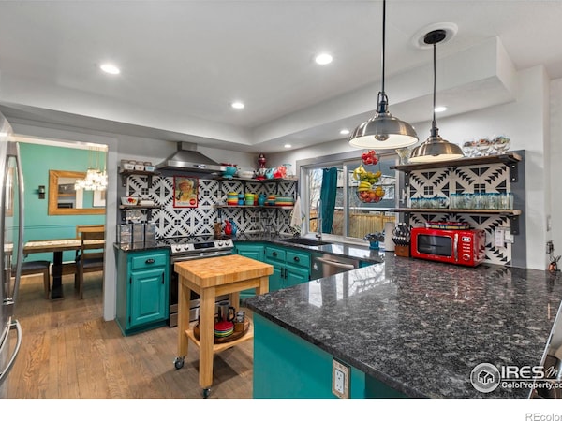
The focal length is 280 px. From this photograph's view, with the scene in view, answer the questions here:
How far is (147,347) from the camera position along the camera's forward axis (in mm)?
2734

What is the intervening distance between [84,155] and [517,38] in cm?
696

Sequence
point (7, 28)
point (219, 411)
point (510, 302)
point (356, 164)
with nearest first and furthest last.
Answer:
point (219, 411) < point (510, 302) < point (7, 28) < point (356, 164)

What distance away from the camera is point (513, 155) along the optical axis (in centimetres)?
199

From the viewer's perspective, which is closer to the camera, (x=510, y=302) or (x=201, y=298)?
(x=510, y=302)

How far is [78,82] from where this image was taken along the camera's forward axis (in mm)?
2484

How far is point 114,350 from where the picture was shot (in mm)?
2680

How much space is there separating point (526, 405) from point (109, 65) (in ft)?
9.54

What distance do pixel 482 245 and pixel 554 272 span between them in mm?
443

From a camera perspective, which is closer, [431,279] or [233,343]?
[431,279]

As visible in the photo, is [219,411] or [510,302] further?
[510,302]

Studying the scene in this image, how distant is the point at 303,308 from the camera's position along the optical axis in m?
1.28

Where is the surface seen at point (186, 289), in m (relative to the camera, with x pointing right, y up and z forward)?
(-0.77, -0.65, 2.33)

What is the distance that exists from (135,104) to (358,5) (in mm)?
2437

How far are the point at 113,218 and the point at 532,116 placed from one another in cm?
415

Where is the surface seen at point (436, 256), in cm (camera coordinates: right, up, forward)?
(128, -38, 229)

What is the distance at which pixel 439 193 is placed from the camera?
2.60m

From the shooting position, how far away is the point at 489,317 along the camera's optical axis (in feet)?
3.88

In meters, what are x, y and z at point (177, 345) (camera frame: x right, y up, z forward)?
(-0.96, -1.25, 2.64)

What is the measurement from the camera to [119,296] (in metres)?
3.26

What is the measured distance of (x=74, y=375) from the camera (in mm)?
2273

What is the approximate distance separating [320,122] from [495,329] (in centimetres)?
230

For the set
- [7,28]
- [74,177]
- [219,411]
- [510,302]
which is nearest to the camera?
[219,411]
